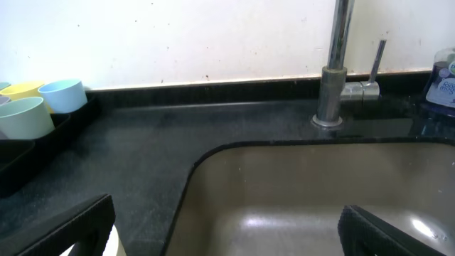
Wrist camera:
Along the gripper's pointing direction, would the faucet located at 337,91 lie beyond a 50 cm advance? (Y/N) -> N
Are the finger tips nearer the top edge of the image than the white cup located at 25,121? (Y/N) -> N
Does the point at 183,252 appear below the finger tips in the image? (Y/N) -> Y
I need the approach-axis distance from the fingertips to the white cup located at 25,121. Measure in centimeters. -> 22.0 cm
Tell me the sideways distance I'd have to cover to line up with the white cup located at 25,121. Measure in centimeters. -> left by 33.0 cm
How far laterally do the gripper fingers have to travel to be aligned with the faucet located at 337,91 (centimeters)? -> right by 15.0 cm
